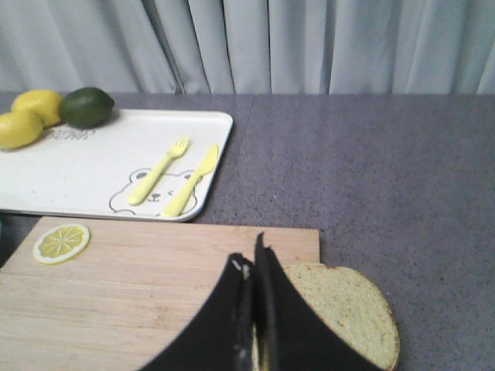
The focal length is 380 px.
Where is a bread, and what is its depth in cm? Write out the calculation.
Position in the image: (346, 301)
Endpoints: (309, 263), (398, 352)
Apparent size = sqrt((398 - 309)**2 + (352 - 263)**2) = 126 px
Actual size ~ 10.3 cm
Distance = focal length * actual size / apparent size = 380 * 10.3 / 126 = 31.1 cm
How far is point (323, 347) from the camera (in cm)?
6.7
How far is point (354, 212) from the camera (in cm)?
46.1
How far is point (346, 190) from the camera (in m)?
0.49
